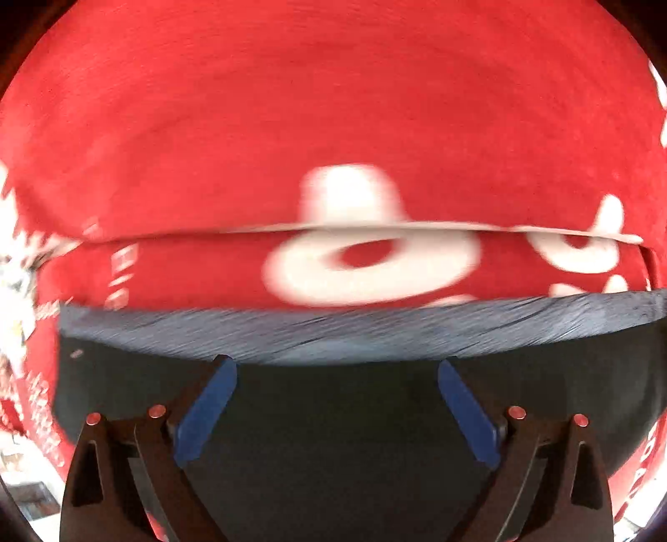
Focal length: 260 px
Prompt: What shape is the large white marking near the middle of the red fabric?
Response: It is a rounded ring, like an oval with a hole in it, with a blunt part sticking up at the top.

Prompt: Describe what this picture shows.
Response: A two-fingered gripper with blue pads is held over a dark surface or cloth with a grey edge, with red fabric bearing white markings behind it.

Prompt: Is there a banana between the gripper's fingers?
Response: No, there is no banana between the gripper's fingers.

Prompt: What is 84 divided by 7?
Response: 84 divided by 7 is 12.

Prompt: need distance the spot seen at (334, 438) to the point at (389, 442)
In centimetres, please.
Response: Around 3.1 cm

